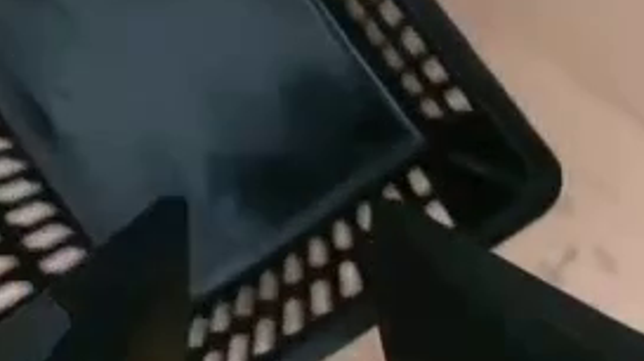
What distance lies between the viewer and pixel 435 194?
17.5cm

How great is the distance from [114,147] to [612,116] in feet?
0.395

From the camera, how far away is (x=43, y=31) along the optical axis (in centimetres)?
19.1

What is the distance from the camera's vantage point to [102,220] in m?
0.196

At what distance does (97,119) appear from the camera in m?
0.193

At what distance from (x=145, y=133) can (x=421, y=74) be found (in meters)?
0.073

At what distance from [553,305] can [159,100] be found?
135mm

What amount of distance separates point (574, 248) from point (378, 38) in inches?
2.66

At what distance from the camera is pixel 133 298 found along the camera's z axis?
2.87 inches

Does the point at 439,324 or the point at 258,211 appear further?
the point at 258,211

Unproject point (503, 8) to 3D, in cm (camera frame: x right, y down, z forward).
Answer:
(4.2, -4.1, 18.6)

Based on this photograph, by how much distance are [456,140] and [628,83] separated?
0.048m

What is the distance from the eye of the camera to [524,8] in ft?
0.608

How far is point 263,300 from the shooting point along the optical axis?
0.175m

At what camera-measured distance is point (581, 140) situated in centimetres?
18.8

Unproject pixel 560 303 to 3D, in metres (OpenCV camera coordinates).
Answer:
(0.022, 0.011, 0.078)

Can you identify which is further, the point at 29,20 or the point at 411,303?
the point at 29,20

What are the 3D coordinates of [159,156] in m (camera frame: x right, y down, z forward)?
(-0.042, -0.006, 0.193)

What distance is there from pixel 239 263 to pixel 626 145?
0.313 feet

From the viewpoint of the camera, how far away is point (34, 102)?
0.634 feet

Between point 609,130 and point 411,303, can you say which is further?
point 609,130
